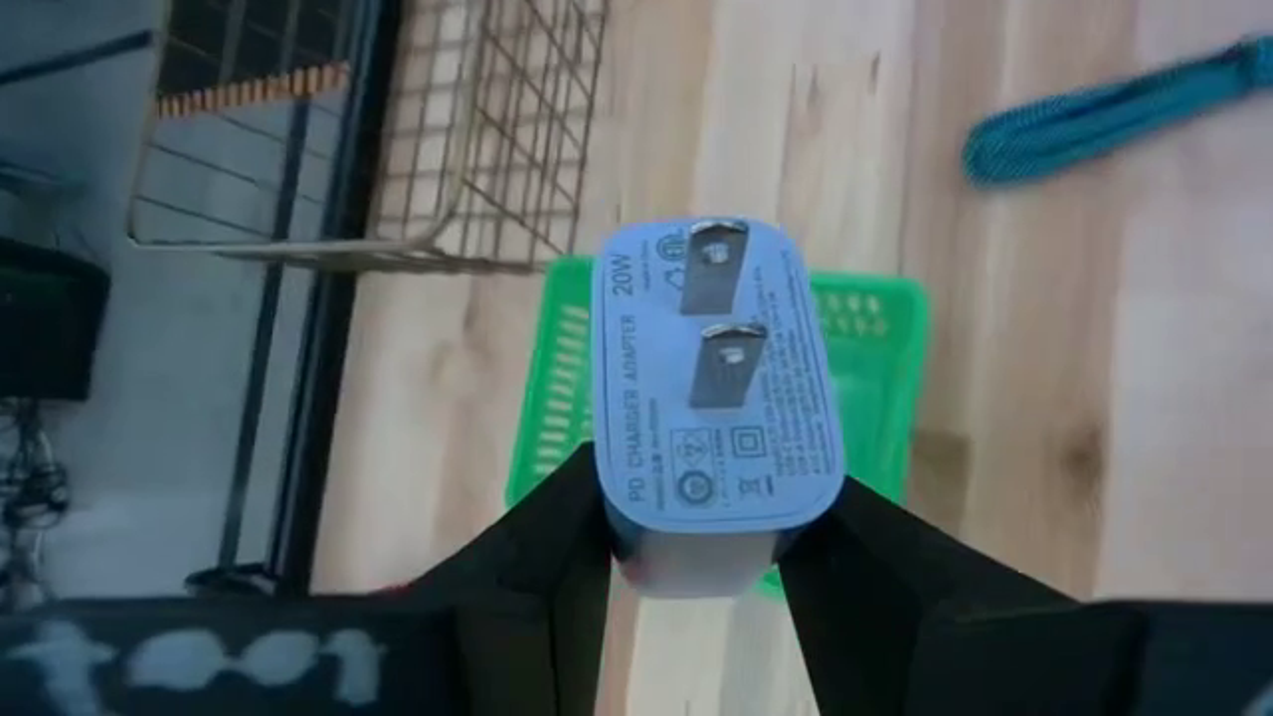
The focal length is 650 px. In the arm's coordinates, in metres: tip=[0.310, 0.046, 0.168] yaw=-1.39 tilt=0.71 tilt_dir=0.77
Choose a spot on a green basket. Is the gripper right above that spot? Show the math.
Green basket: pixel (874, 317)
Spot straight below the gripper: (700, 477)
Gap right in the picture: about 0.018 m
Gap up in the picture: about 0.065 m
Picture right, in the arm's axes = (cos(yaw), sin(yaw)) = (cos(-1.39), sin(-1.39)) = (0.180, -0.984)
Picture up, in the arm's axes = (-sin(yaw), cos(yaw)) = (0.984, 0.180)
Move = gap right * picture right + gap up * picture up = 0.018 * (0.180, -0.984) + 0.065 * (0.984, 0.180) = (0.067, -0.006) m
Goal = tip + move = (0.310, 0.046) + (0.067, -0.006) = (0.377, 0.040) m
Length of the move = sqrt(0.067^2 + (-0.006)^2) = 0.067 m
Lined up (within 0.02 m)? 0.067 >= 0.02, so no
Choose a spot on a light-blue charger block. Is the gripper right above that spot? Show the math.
Light-blue charger block: pixel (711, 388)
Spot straight below the gripper: (700, 477)
Gap right in the picture: about 0.014 m
Gap up in the picture: about 0.009 m
Picture right, in the arm's axes = (cos(yaw), sin(yaw)) = (cos(-1.39), sin(-1.39)) = (0.180, -0.984)
Picture up, in the arm's axes = (-sin(yaw), cos(yaw)) = (0.984, 0.180)
Move = gap right * picture right + gap up * picture up = 0.014 * (0.180, -0.984) + 0.009 * (0.984, 0.180) = (0.011, -0.012) m
Goal = tip + move = (0.310, 0.046) + (0.011, -0.012) = (0.321, 0.034) m
Length of the move = sqrt(0.011^2 + (-0.012)^2) = 0.016 m
Lined up (within 0.02 m)? 0.016 < 0.02, so yes
